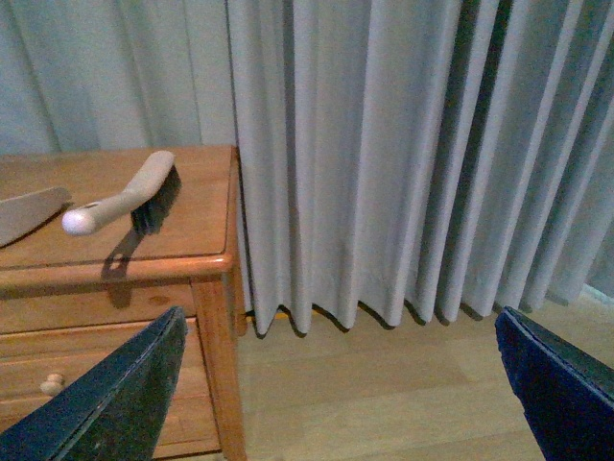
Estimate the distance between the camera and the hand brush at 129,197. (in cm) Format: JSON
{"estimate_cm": 42.1}
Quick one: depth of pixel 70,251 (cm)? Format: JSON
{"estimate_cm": 42.1}
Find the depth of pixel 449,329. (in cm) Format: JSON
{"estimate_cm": 102.5}
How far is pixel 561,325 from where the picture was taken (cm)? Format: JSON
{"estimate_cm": 104.4}
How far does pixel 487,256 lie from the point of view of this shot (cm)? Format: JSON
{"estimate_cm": 100.1}
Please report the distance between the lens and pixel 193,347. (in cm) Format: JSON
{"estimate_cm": 50.5}
